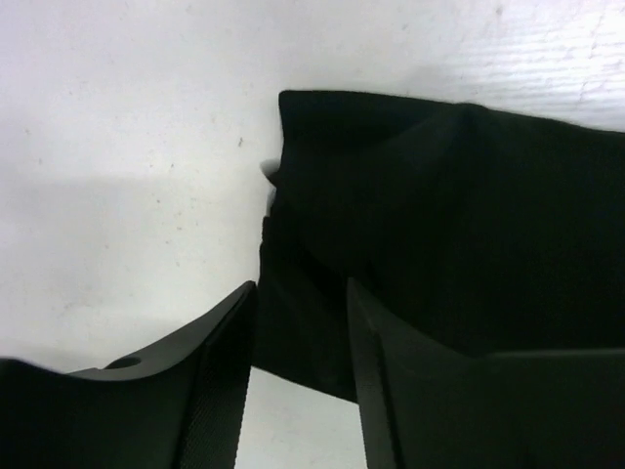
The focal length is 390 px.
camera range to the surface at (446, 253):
19.6 centimetres.
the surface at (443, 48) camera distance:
18.3 centimetres.
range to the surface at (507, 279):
18.8 centimetres.
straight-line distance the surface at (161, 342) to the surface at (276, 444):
23.1 centimetres.
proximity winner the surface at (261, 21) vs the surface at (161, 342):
The surface at (161, 342).
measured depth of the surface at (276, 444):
28.0 centimetres.
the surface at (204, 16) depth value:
22.3 centimetres.
